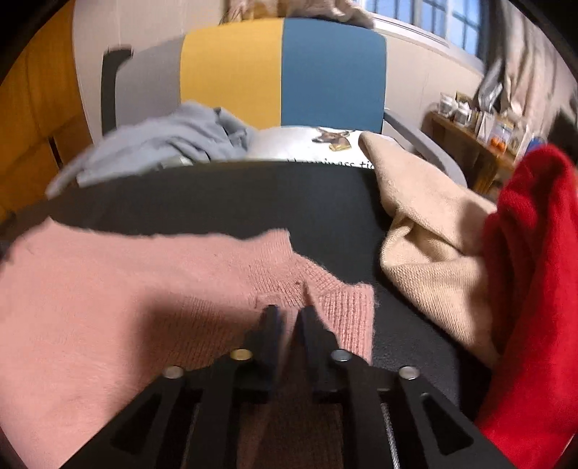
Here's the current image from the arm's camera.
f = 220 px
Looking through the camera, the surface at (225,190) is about 253 mm away.
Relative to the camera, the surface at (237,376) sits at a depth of 65 mm.
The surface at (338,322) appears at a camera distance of 120 mm.
